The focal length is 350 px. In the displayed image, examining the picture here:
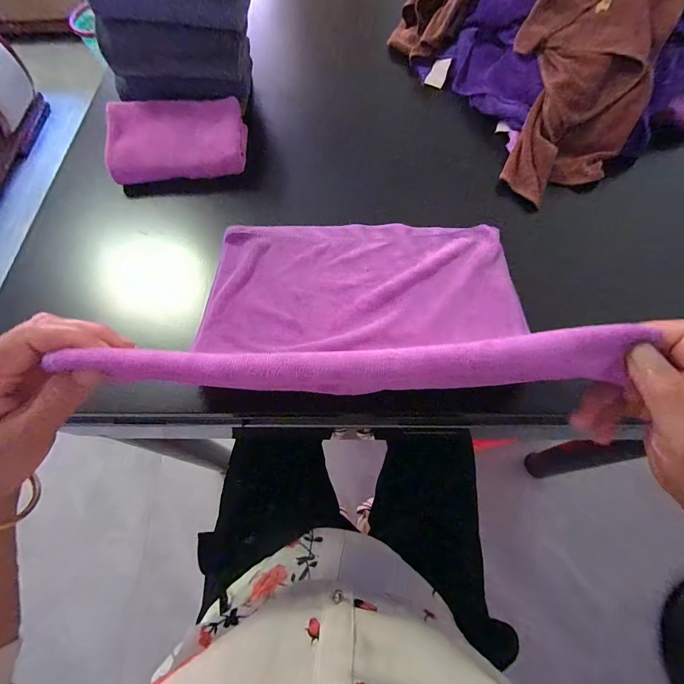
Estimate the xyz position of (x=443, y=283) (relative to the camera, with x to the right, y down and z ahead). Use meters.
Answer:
(0.112, -0.065, 0.388)

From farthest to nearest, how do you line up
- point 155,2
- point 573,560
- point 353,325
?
1. point 573,560
2. point 155,2
3. point 353,325

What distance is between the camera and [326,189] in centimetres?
241.4

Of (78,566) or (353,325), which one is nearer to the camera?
(353,325)

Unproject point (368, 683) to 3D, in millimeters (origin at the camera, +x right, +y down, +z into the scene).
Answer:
(16, 212, 217)

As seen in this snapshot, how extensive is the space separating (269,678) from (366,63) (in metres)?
2.612

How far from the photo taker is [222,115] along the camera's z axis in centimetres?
44.8

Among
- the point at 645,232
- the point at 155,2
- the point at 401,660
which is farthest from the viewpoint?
the point at 645,232

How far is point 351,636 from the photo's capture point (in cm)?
25.2

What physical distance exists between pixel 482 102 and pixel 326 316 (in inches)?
16.43

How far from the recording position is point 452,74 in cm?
54.7

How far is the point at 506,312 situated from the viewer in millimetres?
377

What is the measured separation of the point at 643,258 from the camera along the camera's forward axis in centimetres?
55.8

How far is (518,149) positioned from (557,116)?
6.3 centimetres

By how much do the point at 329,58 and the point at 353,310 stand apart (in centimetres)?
241.8

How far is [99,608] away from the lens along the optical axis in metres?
0.880

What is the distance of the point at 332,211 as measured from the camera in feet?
8.203

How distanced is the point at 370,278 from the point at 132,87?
1.445ft

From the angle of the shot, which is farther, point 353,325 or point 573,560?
point 573,560

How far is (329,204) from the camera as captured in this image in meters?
2.484

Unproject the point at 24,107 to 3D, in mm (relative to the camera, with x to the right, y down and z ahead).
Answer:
(-1351, -998, 1492)

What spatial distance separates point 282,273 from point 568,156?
0.417m
